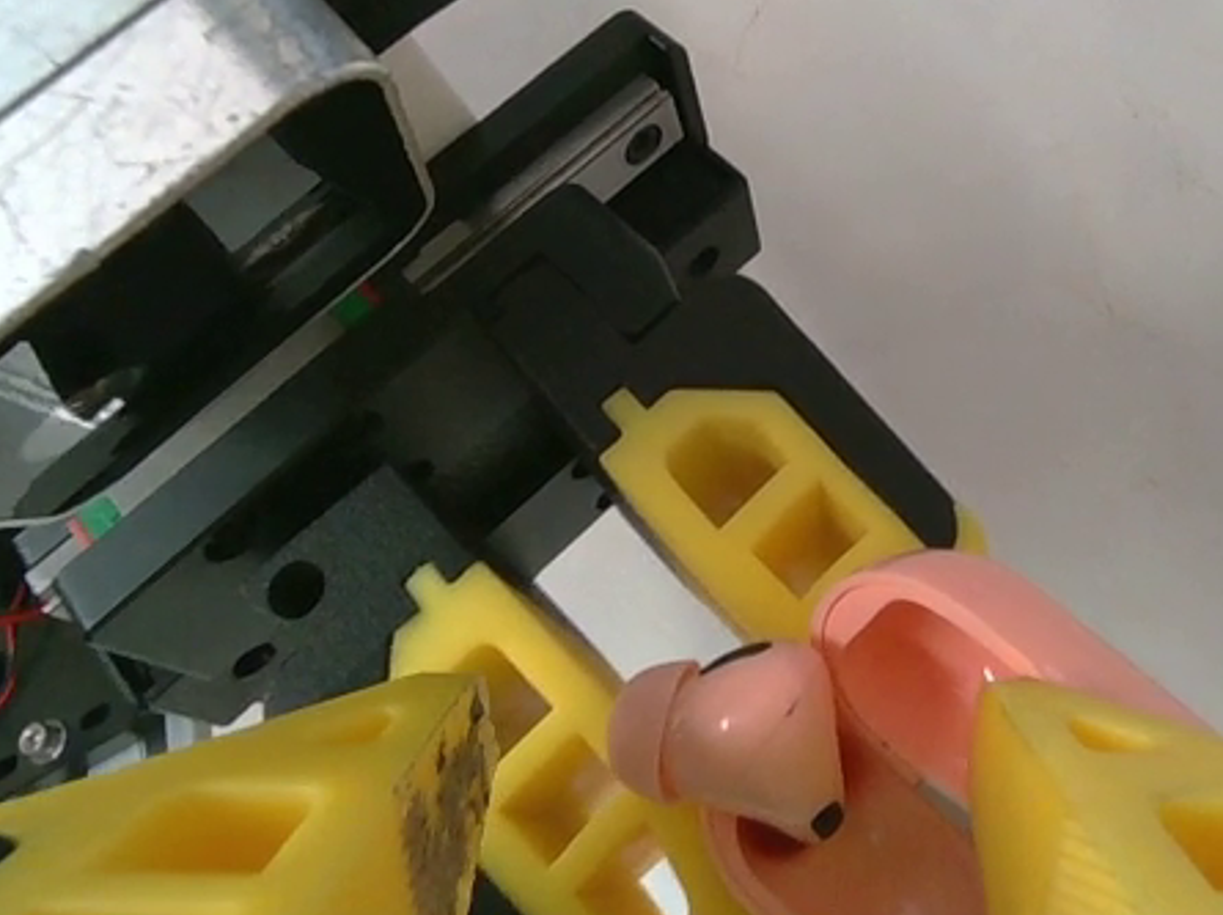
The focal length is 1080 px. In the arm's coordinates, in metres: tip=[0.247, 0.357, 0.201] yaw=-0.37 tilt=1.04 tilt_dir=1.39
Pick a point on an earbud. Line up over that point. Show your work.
Earbud: at (735, 737)
Going straight down, the gripper lands at: (730, 728)
Gap right in the image ≈ 0.000 m
Gap up in the image ≈ -0.001 m
Image right, in the arm's axes = (cos(yaw), sin(yaw)) = (cos(-0.37), sin(-0.37)) = (0.932, -0.362)
Image up, in the arm's axes = (-sin(yaw), cos(yaw)) = (0.362, 0.932)
Move = gap right × image right + gap up × image up = 0.000 × (0.932, -0.362) + (-0.001) × (0.362, 0.932) = (0.000, -0.001) m
New position = tip + move = (0.247, 0.357) + (0.000, -0.001) = (0.247, 0.356) m
Length of the move = √(0.000² + (-0.001)²) = 0.001 m
Lined up already (within 0.02 m)? 0.001 < 0.02, so yes
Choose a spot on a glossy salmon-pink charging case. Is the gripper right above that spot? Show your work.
Glossy salmon-pink charging case: at (875, 905)
Going straight down, the gripper lands at: (730, 728)
Gap right in the image ≈ 0.008 m
Gap up in the image ≈ -0.013 m
Image right, in the arm's axes = (cos(yaw), sin(yaw)) = (cos(-0.37), sin(-0.37)) = (0.932, -0.362)
Image up, in the arm's axes = (-sin(yaw), cos(yaw)) = (0.362, 0.932)
Move = gap right × image right + gap up × image up = 0.008 × (0.932, -0.362) + (-0.013) × (0.362, 0.932) = (0.003, -0.015) m
New position = tip + move = (0.247, 0.357) + (0.003, -0.015) = (0.250, 0.342) m
Length of the move = √(0.003² + (-0.015)²) = 0.015 m
Lined up (within 0.02 m)? 0.015 < 0.02, so yes
